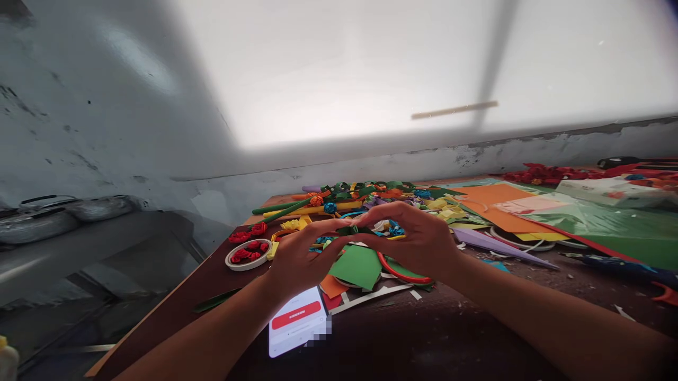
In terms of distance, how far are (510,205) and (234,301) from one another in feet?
1.963

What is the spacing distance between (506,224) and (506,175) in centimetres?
47.3

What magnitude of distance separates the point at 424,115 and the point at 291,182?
628 mm

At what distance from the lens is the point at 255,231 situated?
1.388 ft

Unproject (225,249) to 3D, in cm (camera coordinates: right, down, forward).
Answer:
(-28.0, 19.2, 40.1)

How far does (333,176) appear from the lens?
0.736m

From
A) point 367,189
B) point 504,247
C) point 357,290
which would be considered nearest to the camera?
point 357,290

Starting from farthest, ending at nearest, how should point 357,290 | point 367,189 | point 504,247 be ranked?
point 367,189
point 504,247
point 357,290

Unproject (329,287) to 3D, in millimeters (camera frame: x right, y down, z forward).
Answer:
(-19, 198, 255)

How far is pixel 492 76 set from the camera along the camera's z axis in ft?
1.738

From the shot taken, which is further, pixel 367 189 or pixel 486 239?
pixel 367 189

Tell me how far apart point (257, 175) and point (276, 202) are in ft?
0.610

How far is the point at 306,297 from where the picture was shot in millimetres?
238

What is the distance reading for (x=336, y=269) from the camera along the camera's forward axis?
28.0 centimetres

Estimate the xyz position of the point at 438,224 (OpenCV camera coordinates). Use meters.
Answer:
(0.093, 0.044, 0.160)

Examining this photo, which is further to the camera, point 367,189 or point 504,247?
point 367,189

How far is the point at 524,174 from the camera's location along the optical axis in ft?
1.978

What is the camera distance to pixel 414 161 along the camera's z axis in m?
0.726

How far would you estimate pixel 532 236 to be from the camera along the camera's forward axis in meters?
0.307

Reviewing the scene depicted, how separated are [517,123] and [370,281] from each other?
89.5cm

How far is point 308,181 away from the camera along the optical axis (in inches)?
29.10

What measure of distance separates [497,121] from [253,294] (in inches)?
37.34

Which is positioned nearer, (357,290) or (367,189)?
(357,290)
